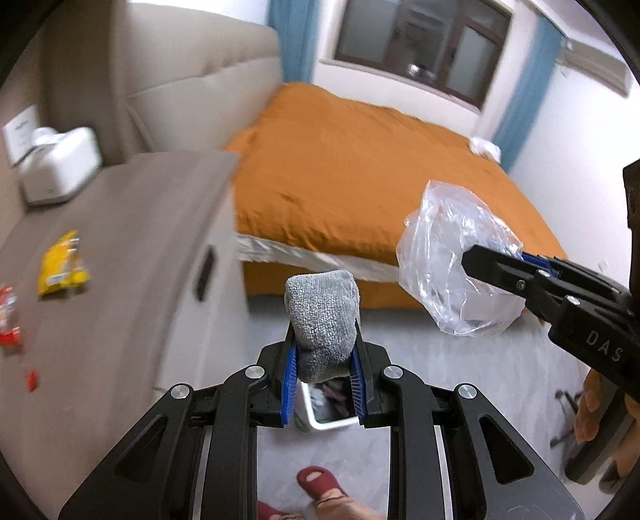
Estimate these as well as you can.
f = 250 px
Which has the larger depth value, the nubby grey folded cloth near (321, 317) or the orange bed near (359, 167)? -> orange bed
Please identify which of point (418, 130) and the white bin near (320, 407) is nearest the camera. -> white bin near (320, 407)
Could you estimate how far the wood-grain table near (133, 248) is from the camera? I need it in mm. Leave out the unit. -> 192
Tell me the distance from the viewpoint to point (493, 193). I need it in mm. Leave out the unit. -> 1096
